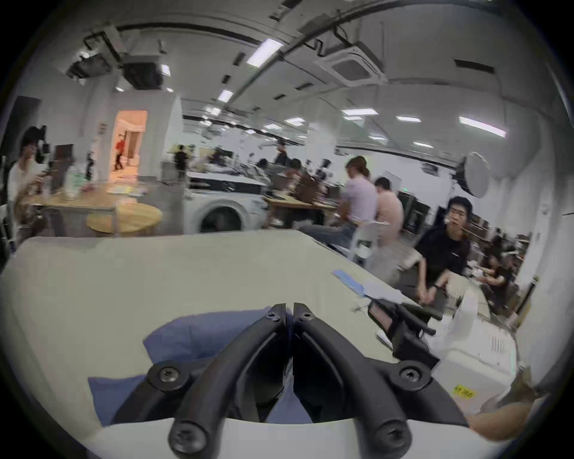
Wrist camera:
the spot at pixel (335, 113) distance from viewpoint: 19 feet
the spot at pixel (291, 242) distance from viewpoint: 3 feet
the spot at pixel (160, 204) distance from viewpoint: 9 feet
